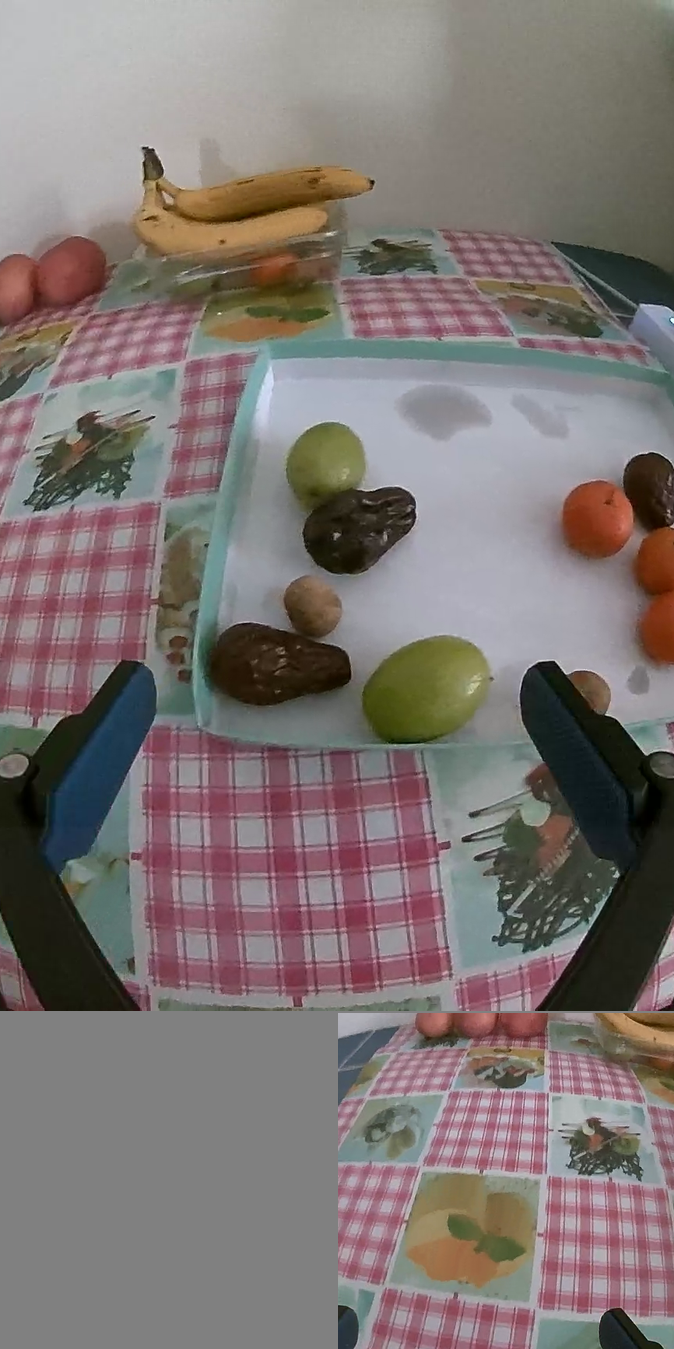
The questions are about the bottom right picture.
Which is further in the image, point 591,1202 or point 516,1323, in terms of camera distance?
point 591,1202

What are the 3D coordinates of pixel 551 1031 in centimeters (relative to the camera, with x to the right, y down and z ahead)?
(8.7, -27.3, 47.7)

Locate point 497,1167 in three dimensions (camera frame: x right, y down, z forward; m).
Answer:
(-0.008, -0.013, 0.286)

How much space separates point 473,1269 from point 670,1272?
171mm

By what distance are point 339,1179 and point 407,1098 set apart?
143 mm

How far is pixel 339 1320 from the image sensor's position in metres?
0.077

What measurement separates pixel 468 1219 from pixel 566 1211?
0.087m

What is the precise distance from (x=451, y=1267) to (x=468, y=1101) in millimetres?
210

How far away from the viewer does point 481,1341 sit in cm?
18.7

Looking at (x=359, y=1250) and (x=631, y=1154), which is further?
(x=631, y=1154)

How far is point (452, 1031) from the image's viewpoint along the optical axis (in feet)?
1.582

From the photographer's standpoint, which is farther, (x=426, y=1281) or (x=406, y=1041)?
(x=406, y=1041)

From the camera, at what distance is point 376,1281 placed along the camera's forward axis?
21.7cm

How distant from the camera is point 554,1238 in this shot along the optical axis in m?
0.238

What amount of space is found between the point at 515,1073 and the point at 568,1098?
0.277 feet

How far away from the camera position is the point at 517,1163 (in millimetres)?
288

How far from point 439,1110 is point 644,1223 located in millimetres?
261

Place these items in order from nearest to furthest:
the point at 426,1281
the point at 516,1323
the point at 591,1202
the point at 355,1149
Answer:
the point at 516,1323 → the point at 426,1281 → the point at 591,1202 → the point at 355,1149

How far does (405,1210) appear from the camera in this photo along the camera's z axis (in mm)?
258

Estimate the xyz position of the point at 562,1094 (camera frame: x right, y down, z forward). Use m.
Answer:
(0.071, -0.108, 0.347)

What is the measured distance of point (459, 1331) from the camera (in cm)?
19.2

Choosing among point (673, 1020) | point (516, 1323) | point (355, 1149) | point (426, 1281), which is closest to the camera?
point (516, 1323)

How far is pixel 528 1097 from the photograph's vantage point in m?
0.347
